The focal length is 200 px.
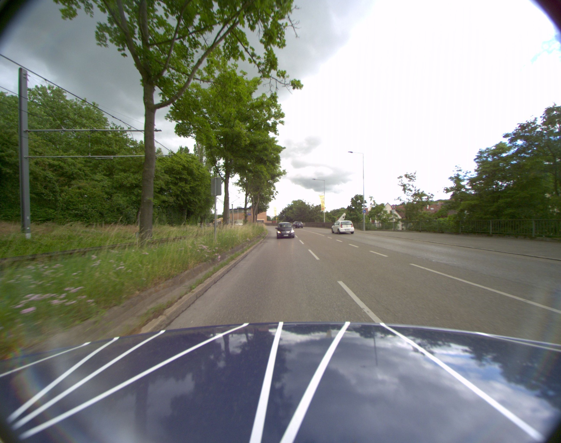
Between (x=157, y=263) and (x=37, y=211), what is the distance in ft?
60.7

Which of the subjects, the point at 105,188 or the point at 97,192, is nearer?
the point at 97,192

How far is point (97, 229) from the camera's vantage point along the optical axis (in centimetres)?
1834

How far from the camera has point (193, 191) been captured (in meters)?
39.5

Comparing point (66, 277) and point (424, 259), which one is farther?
point (424, 259)

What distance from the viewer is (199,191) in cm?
3754

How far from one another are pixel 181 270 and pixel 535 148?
19473 millimetres

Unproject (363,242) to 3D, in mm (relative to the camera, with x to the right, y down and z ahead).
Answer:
(5871, 1360, 14049)

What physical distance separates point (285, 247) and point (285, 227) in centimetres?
702

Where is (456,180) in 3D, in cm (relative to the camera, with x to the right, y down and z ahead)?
(1570, -389, 1766)

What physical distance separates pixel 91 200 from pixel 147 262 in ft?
65.2

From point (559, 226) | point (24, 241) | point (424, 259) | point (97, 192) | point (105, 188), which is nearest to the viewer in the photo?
point (424, 259)

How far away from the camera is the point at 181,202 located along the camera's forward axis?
32494 mm

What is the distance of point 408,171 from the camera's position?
2800cm

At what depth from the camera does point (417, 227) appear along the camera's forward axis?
23.2m

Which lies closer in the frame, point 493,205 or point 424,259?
point 424,259

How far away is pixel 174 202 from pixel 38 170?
1775 cm

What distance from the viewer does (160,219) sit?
95.7 ft

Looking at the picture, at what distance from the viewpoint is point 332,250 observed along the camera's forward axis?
11299 millimetres

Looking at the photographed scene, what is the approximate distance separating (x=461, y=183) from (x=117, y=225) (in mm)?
33853

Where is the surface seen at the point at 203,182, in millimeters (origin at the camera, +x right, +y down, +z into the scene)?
(-14879, -7705, 37318)

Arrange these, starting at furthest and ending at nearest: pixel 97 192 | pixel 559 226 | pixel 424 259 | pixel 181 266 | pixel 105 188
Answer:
pixel 105 188 > pixel 97 192 > pixel 559 226 > pixel 424 259 > pixel 181 266

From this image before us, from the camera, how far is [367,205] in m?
42.9
